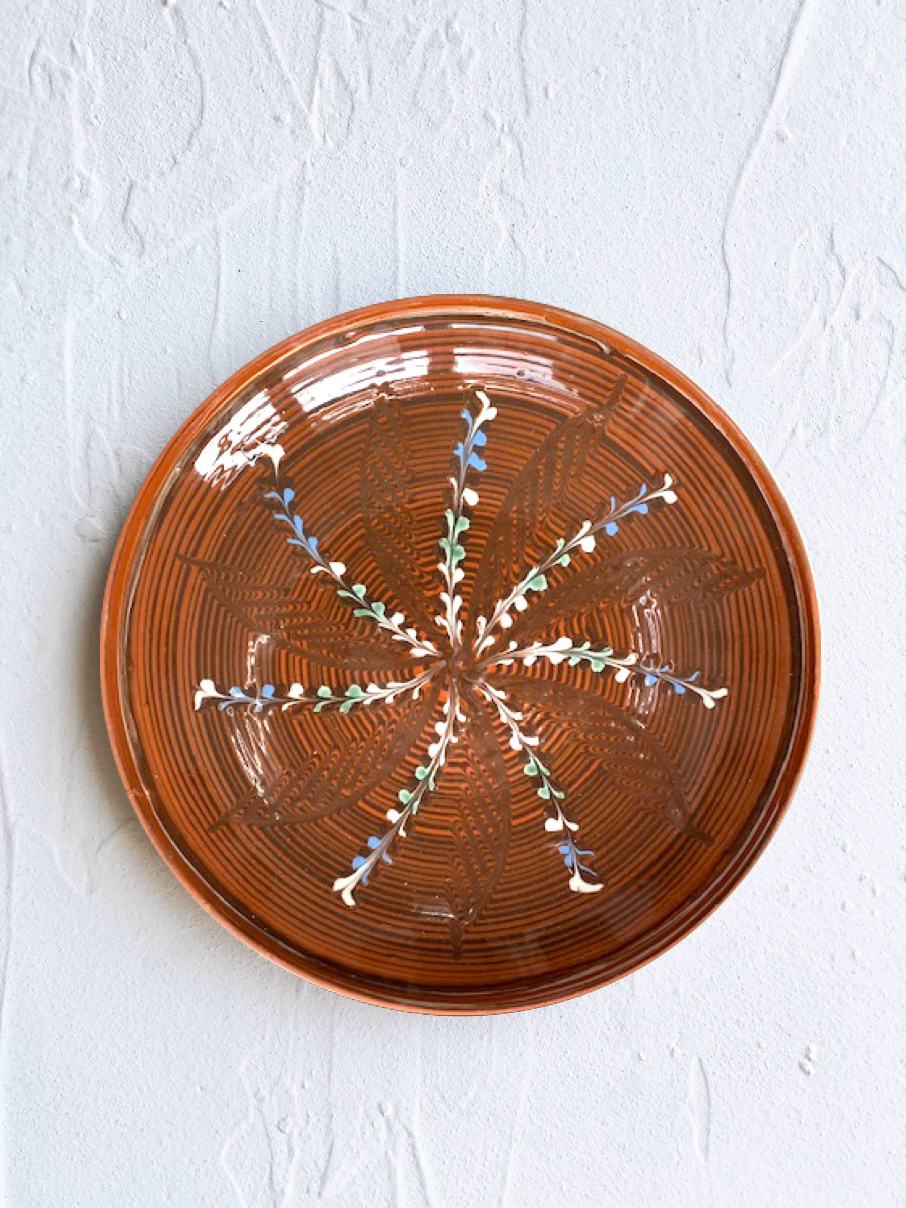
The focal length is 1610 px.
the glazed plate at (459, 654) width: 22 cm
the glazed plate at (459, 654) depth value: 50 cm
